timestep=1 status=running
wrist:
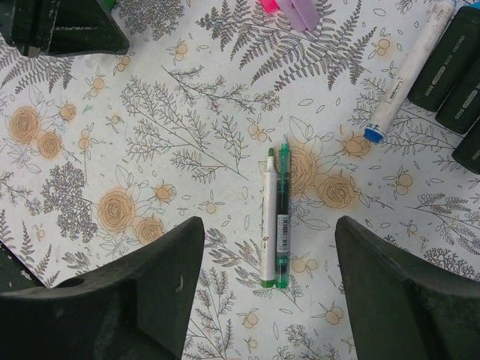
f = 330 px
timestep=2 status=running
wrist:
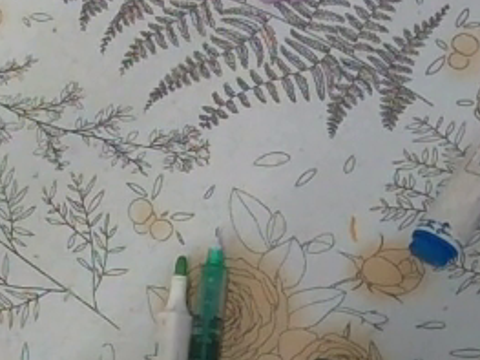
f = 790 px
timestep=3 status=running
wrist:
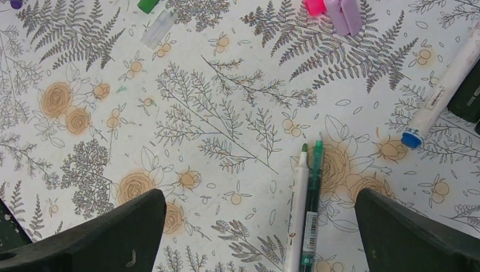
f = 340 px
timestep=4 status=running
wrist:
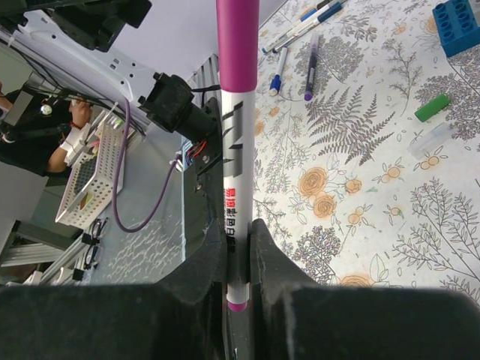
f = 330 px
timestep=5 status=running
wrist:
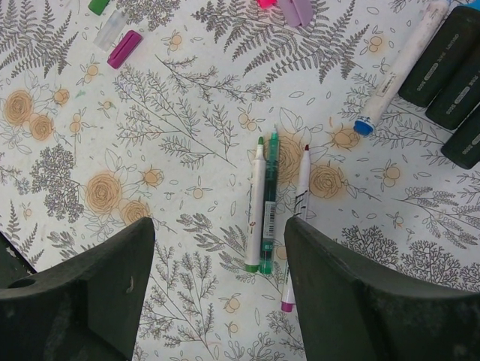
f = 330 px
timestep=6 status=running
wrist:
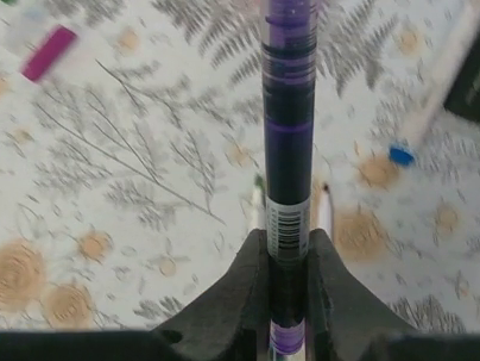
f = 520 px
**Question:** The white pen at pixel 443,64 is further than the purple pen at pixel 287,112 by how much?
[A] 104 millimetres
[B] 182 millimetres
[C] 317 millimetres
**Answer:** B

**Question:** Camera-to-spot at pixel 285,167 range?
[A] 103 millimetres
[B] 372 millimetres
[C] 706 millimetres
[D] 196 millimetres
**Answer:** A

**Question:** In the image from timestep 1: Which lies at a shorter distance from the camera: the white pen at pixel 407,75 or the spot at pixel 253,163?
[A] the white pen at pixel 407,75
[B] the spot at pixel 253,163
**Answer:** A

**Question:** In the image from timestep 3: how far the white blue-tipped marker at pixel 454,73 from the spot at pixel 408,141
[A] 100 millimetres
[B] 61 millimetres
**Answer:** B

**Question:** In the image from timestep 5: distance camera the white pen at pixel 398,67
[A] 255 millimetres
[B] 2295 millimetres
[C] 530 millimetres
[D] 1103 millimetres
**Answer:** A

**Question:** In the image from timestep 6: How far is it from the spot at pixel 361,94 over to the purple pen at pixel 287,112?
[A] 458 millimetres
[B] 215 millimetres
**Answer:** B

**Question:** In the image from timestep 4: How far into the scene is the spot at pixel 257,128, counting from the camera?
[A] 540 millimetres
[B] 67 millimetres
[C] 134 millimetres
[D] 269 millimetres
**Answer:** A

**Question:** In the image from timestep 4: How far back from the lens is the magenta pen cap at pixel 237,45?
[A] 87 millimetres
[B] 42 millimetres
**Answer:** A

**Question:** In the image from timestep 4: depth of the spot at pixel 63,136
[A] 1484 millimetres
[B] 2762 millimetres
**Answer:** A

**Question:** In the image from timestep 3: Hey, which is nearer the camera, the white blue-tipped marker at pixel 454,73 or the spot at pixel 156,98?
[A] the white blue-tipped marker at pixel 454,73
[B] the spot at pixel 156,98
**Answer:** A

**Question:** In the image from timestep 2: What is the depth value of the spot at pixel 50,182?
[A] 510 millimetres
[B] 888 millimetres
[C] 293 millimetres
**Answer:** C

